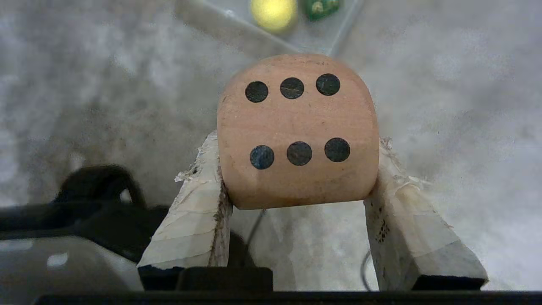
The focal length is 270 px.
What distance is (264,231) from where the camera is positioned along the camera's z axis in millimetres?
541

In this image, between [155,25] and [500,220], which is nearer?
[155,25]

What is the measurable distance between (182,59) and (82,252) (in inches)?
12.47

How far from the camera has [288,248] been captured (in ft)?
1.812

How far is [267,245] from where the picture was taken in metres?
0.552

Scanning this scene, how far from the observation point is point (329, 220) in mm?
530

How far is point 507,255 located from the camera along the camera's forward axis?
0.558 metres

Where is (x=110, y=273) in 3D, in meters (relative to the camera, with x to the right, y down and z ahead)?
(-0.169, 0.125, 0.284)

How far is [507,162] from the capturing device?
494mm

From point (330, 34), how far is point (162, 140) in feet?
1.124

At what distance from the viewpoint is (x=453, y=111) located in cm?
46.0

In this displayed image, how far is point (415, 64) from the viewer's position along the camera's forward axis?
0.439m

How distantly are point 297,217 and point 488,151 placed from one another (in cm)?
36.7

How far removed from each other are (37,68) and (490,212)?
2.883 feet

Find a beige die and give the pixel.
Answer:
(297, 131)

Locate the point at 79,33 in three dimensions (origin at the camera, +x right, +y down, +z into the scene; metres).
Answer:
(-0.317, -0.200, 0.449)

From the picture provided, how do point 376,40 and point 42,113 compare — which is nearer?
point 376,40

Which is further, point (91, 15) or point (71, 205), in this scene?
point (91, 15)
